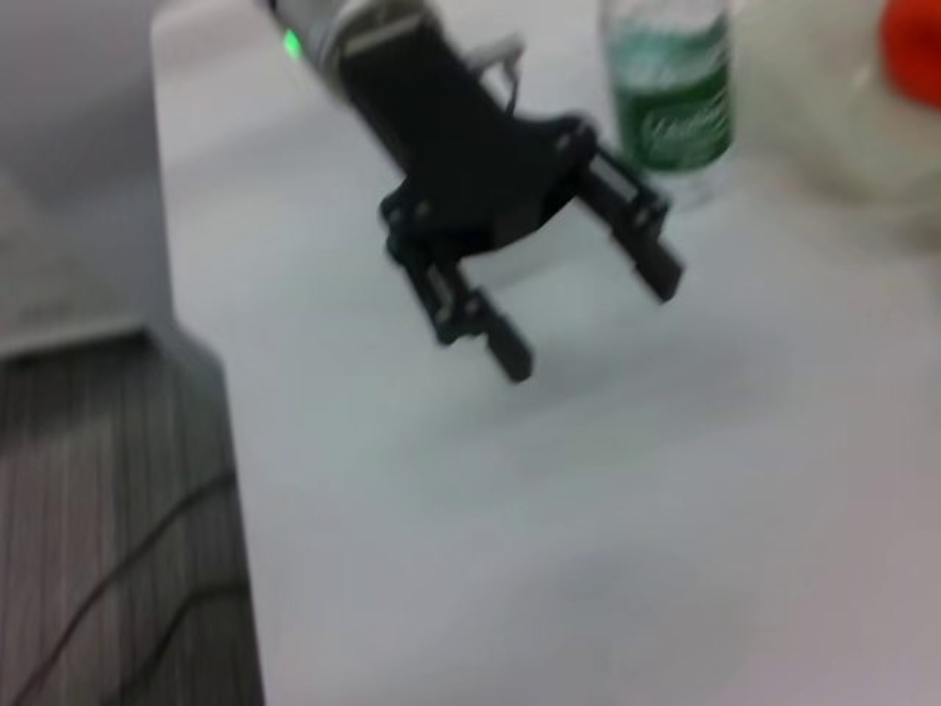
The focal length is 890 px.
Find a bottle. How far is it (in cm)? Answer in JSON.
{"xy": [668, 47], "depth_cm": 40.5}
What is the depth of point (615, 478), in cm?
38.7
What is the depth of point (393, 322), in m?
0.478
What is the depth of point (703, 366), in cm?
41.3
